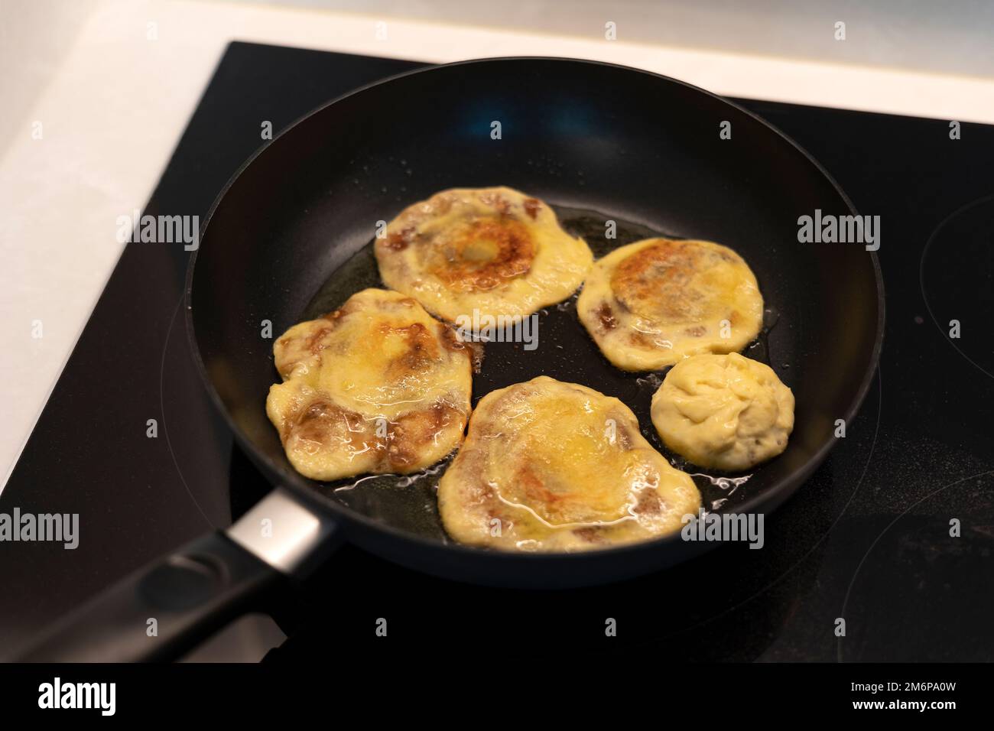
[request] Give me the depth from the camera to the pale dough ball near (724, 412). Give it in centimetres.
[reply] about 49.7 centimetres
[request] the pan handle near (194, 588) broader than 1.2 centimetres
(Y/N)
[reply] Y
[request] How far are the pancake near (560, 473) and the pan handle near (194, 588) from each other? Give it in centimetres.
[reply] about 15.6 centimetres
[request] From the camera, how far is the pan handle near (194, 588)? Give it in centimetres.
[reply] about 40.8 centimetres
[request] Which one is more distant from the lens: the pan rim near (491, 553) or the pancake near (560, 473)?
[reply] the pancake
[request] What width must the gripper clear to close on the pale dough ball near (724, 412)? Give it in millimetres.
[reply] about 57 millimetres
